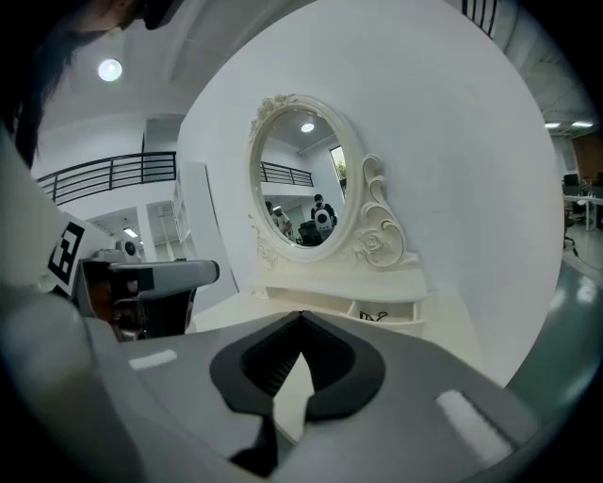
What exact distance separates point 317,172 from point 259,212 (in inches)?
13.07

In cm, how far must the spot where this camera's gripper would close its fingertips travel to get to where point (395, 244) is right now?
34.8

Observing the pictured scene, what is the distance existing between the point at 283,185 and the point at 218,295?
3.588 ft

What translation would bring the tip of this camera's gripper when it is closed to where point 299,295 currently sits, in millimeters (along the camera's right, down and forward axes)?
(-5, 176, 464)

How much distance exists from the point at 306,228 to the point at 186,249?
1665 mm

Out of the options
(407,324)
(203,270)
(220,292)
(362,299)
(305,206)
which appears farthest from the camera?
(220,292)

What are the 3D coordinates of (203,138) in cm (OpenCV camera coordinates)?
(-98.7, -102.7, 105.2)

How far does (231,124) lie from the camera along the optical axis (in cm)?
71.6

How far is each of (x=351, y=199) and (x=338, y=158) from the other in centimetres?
14.3

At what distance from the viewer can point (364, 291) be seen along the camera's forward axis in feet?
1.057

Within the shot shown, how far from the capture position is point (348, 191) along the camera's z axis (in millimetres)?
375

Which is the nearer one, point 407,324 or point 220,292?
point 407,324

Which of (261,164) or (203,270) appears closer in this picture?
(203,270)

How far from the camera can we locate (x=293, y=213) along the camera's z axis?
582 millimetres

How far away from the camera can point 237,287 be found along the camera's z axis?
1.222 m

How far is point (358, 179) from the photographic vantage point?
1.141 feet

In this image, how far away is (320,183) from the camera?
46.7cm

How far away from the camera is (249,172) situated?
61.1 centimetres

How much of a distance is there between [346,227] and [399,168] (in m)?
0.221

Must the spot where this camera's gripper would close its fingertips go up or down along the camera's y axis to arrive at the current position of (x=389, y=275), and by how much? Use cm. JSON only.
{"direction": "down", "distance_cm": 4.2}

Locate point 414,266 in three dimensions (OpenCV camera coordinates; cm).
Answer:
(30.2, 6.8, 32.0)

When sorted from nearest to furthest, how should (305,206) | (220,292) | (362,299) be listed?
(362,299) < (305,206) < (220,292)

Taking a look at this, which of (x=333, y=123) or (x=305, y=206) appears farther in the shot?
(x=305, y=206)

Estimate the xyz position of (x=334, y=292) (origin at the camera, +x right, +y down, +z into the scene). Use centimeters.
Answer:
(8.5, 13.8, 36.0)

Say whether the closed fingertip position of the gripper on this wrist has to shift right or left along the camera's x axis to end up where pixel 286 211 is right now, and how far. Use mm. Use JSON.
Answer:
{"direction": "left", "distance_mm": 59}

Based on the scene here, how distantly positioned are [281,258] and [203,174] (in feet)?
3.749

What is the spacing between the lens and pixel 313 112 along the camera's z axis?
372mm
